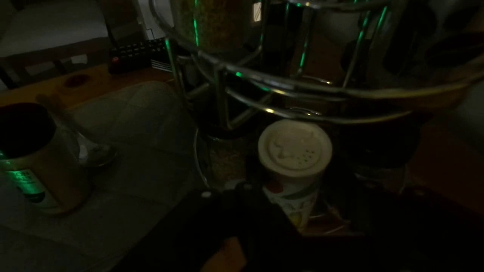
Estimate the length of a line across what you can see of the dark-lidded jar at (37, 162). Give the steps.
Physical span ≈ 9.1 cm
Edge pixels: (3, 107), (68, 211)
Apparent span = sqrt((68 - 3)^2 + (211 - 107)^2) = 123 px
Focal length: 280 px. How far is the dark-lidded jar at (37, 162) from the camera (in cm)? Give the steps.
Depth = focal length * physical span / apparent span = 280 * 9.1 / 123 = 20.7 cm
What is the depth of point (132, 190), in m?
0.245
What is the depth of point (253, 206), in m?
0.105
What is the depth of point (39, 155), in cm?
18.6
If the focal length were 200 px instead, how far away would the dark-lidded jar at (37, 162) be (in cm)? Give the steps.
Depth = focal length * physical span / apparent span = 200 * 9.1 / 123 = 14.8 cm
